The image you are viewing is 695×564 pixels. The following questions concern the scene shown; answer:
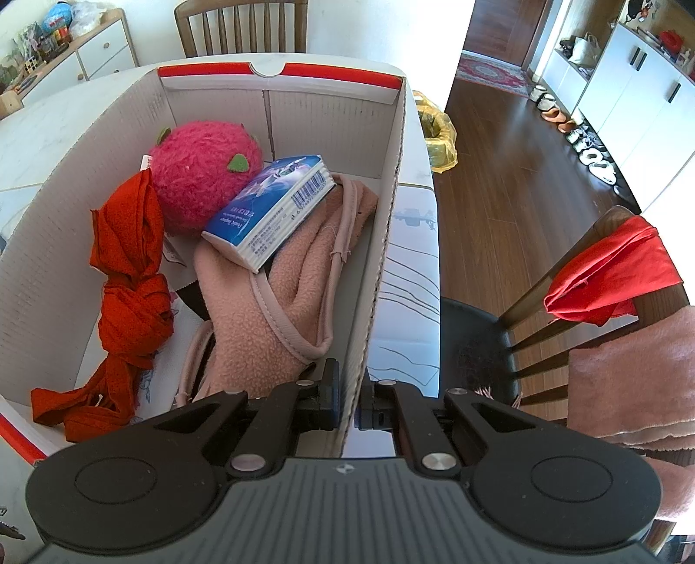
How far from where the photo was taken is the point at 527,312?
0.502 meters

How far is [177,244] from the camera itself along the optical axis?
204 mm

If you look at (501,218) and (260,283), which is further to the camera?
(501,218)

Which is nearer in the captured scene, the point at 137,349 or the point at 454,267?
the point at 137,349

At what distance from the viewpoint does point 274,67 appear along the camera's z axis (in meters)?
0.186

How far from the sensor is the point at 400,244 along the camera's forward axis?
24.2 centimetres

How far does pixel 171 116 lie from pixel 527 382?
1.040m

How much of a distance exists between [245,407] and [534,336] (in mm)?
536

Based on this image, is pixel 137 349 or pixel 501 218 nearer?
pixel 137 349

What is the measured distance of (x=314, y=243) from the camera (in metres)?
0.187

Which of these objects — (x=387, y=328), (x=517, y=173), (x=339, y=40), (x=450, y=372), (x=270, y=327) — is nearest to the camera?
(x=270, y=327)

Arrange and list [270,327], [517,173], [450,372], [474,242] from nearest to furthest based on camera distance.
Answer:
[270,327] < [450,372] < [474,242] < [517,173]

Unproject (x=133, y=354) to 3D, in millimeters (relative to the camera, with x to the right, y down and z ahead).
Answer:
(-119, 37, 152)

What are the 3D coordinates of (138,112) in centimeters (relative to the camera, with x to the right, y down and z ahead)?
(-16.3, -14.1, 18.9)

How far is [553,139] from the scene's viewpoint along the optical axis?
1581mm

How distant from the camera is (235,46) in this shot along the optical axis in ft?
2.751

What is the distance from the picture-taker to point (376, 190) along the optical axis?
25.9cm

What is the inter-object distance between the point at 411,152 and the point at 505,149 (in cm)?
152.2

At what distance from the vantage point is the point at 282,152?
0.844 ft

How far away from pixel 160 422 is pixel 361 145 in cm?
23.5

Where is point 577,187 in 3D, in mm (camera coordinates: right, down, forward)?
(1283, -566, 1384)

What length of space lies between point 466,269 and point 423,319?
0.949 m

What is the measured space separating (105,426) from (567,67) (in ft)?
9.355
